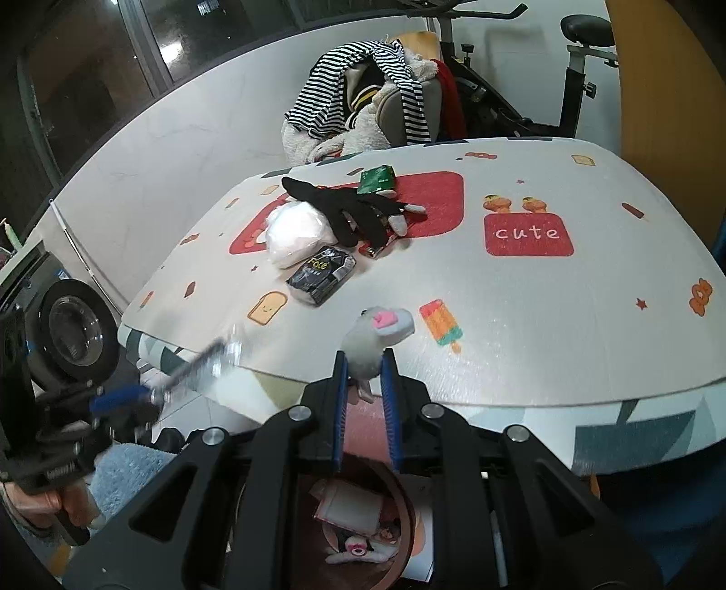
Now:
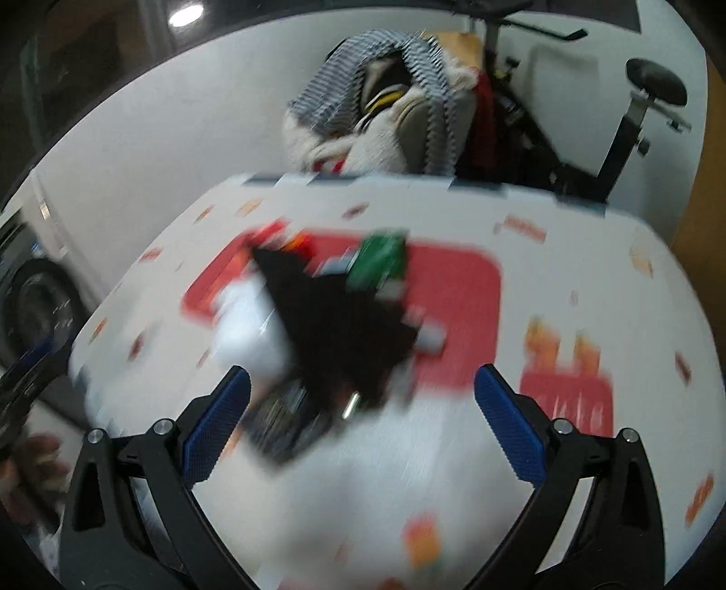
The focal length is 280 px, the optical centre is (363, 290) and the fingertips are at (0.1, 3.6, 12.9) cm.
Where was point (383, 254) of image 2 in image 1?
[377, 176]
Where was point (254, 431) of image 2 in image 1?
[298, 283]
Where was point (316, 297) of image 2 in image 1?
[338, 197]
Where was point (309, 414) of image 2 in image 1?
[339, 262]
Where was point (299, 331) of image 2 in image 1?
[328, 209]
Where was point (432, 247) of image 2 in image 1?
[412, 174]
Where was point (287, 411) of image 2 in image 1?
[322, 264]
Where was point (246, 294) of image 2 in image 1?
[287, 208]
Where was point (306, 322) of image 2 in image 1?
[332, 205]
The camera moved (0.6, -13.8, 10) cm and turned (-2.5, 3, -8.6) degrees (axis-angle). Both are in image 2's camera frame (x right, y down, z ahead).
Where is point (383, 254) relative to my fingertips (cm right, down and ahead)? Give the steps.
Match in image 1: (377, 176)
Lens distortion: too large to triangulate
Depth by eye: about 26.1 cm
Right of the camera = (x - centre x) * depth / focal length = (383 - 363) * 26.1 / 280 = 1.9 cm
Down from the camera = (y - centre y) * depth / focal length = (254 - 290) * 26.1 / 280 = -3.4 cm
Offset = (right, down, depth) - fingertips = (1.9, -3.4, 26.1) - (0.1, 3.6, 12.9) = (1.8, -7.0, 13.2) cm
Between the fingers? no
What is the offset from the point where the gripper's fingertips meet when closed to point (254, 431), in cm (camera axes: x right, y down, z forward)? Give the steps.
Match in image 1: (298, 283)
Lens distortion: too large to triangulate
Depth by eye: about 17.6 cm
Right of the camera: about -8.0 cm
Down from the camera: about 10.4 cm
Offset = (right, down, depth) - fingertips = (-8.0, 10.4, 17.6) - (0.1, 3.6, 12.9) = (-8.1, 6.8, 4.7) cm
Between the fingers? no
